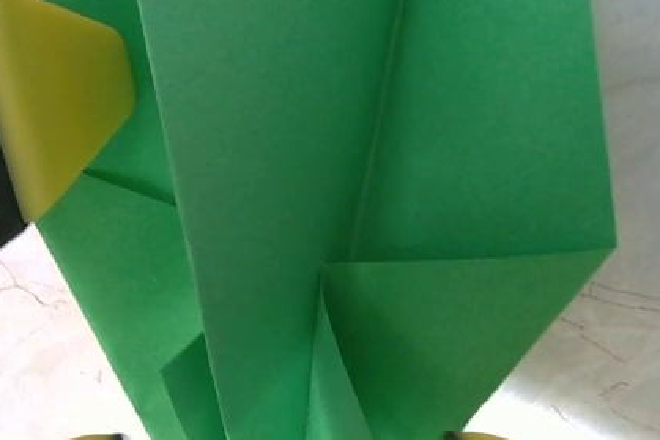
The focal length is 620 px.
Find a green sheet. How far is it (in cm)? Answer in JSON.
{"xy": [347, 205], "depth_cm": 10.8}
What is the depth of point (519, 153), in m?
0.101
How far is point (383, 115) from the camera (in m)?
0.108
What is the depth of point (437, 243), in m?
0.108
